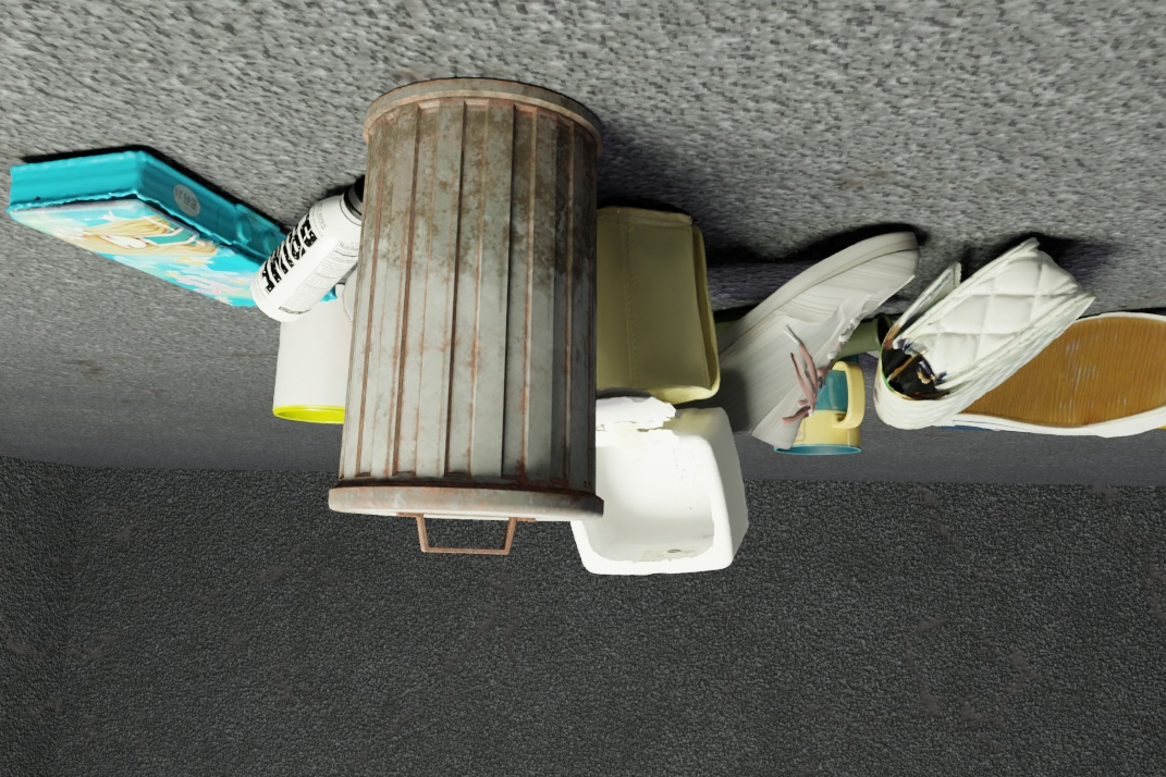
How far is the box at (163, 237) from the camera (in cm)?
65.0
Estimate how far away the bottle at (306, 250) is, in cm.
60.6
